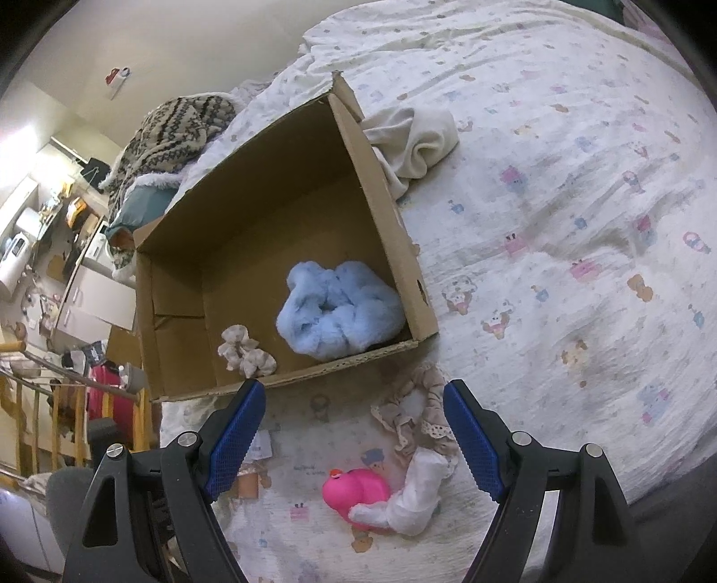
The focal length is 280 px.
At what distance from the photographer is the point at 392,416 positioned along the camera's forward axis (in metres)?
0.179

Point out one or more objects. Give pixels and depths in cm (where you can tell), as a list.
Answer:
- beige lace scrunchie (426, 404)
- patterned blanket (179, 126): 62.2 cm
- fluffy blue scrunchie (339, 310): 20.0 cm
- printed bedsheet (583, 202)
- small beige scrunchie (244, 352): 26.7 cm
- pink toy (356, 491): 15.2 cm

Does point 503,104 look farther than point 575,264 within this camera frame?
Yes

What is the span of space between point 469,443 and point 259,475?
0.236 meters

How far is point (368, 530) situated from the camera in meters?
0.155

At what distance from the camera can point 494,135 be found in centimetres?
22.8

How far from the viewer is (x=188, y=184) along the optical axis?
0.547 metres

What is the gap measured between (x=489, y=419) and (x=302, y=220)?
25.6 cm

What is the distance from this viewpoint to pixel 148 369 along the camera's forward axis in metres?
0.232

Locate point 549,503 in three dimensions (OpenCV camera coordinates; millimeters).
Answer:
(122, 122, 110)

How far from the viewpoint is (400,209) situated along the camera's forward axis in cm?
26.7

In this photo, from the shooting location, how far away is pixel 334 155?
0.223 meters

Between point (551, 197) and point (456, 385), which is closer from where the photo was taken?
point (456, 385)

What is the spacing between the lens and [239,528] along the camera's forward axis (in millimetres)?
208

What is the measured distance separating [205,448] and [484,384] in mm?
160

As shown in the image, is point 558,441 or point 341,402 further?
point 341,402

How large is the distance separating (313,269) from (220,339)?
7.08 inches

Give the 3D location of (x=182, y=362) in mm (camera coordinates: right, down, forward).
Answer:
(-207, 61, 279)
